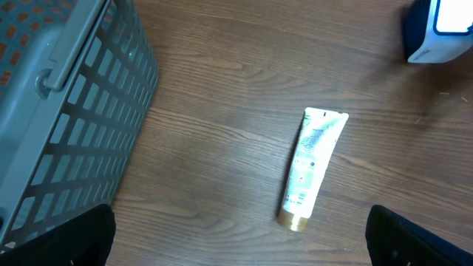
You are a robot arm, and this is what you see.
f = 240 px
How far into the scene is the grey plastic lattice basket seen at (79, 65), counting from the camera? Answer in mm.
190 millimeters.
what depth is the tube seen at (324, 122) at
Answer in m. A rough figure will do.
0.42 meters.
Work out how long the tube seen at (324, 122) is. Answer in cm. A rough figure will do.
22 centimeters.
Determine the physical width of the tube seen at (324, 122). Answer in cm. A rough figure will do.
5 centimeters.
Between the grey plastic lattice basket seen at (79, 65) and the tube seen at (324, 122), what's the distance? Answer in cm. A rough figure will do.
37 centimeters.
